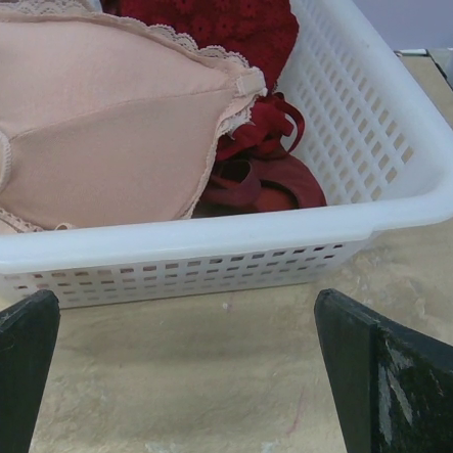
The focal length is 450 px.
The basket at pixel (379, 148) closer than 6 cm to the fingertips? (yes/no)
no
Going 15 cm along the direction the fingers point: short of the pale pink bra still? (yes/no)
no
What distance along the pointing axis separates the jaws from the red garment at pixel (251, 26)? Report lengths in centimeters. Just the number.
24.3
lateral delta fingertips to the red garment at pixel (251, 26)
Report lengths in centimeters. Just the number. Positive means right.
4.4
